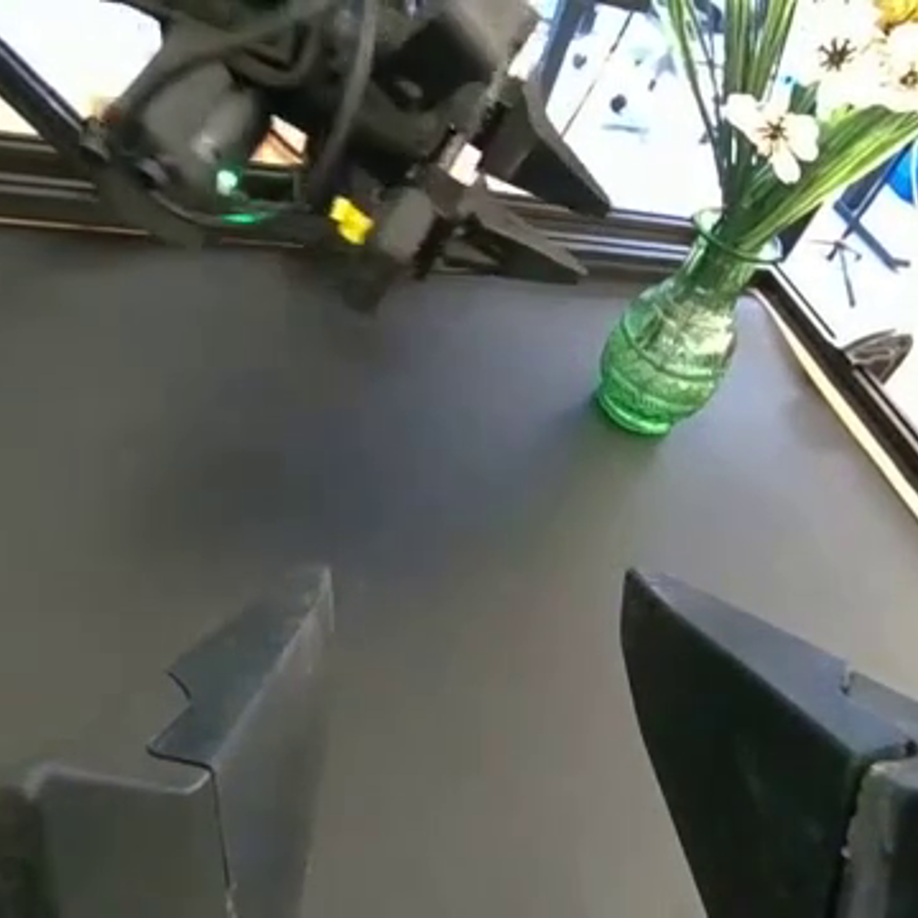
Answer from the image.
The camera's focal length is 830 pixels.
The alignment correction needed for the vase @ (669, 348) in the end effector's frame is 14 centimetres right and 6 centimetres down.
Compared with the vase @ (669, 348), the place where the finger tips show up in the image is lower.
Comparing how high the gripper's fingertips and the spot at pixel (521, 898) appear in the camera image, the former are higher.
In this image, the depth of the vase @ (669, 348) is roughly 50 centimetres.
